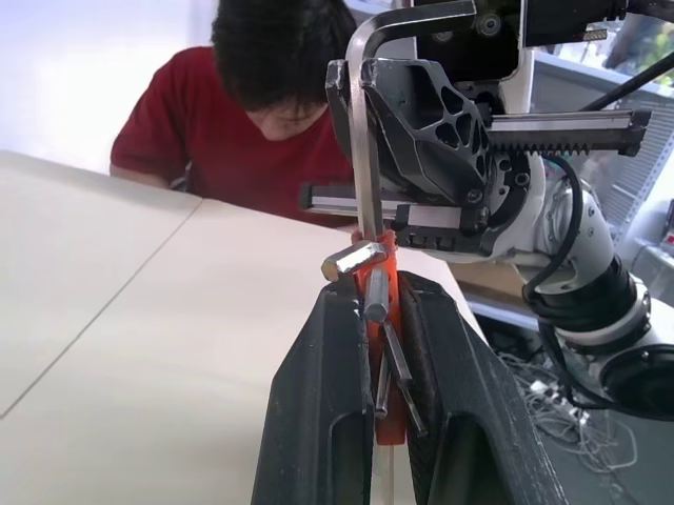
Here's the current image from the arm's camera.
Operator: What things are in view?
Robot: A hex key set in an orange-red holder, black gripper jaws, a robot arm, a pale table, a person and some cables.
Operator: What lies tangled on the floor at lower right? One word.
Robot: Cables
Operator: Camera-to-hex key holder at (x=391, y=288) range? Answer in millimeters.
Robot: 86 millimeters
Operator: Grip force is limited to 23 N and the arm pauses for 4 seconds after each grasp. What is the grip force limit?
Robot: The grip force limit is 23 N.
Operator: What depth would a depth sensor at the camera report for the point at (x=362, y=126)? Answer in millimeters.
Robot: 87 millimeters
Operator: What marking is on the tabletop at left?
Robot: A thin dark straight line runs diagonally across the pale surface.
